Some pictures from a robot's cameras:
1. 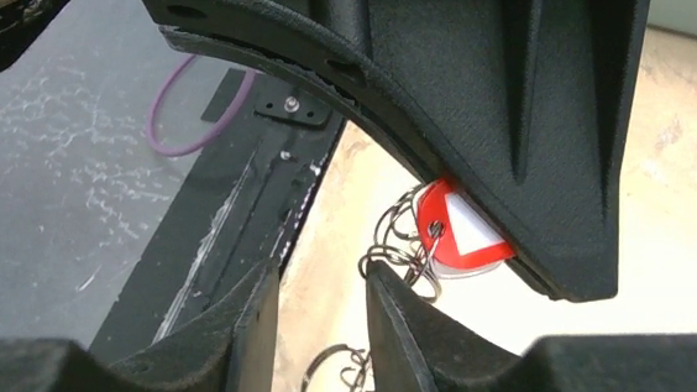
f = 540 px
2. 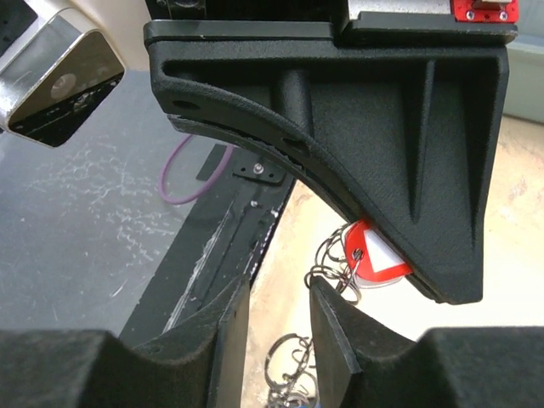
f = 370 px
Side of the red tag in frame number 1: right.
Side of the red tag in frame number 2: right.
